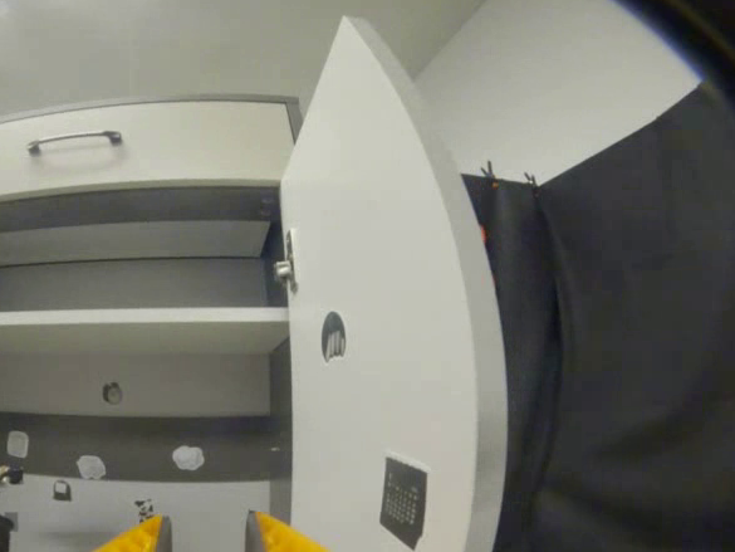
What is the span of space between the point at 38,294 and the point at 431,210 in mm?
661

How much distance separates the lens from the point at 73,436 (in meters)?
0.447

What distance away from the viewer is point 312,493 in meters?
0.265

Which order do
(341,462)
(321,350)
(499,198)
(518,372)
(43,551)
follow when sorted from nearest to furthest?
1. (341,462)
2. (321,350)
3. (43,551)
4. (518,372)
5. (499,198)

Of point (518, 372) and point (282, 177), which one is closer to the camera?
point (282, 177)

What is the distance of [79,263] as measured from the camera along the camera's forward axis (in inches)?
21.80

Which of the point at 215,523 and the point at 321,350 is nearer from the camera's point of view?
the point at 321,350

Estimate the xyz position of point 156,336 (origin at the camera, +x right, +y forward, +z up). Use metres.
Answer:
(-0.237, 0.404, -0.075)

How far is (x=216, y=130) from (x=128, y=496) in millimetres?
611

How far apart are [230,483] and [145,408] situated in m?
0.194

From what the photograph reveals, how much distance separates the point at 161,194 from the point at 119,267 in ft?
0.918

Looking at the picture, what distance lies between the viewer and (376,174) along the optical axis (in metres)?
0.207

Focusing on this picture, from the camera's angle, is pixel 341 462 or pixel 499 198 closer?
pixel 341 462

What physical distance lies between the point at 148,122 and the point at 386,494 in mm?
485

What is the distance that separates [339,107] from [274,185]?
0.652 ft

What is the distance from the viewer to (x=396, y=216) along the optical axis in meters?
0.190

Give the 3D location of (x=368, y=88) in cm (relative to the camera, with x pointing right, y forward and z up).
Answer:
(1.2, 20.5, 11.7)

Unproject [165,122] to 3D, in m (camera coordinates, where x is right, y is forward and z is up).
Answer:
(-0.217, 0.414, 0.222)

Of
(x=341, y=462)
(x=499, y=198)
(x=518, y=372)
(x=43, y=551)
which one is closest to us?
(x=341, y=462)

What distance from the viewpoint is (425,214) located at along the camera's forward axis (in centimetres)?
16.6

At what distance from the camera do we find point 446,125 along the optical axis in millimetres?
1752

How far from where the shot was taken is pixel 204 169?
39.9 cm

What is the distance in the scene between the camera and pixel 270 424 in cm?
56.5
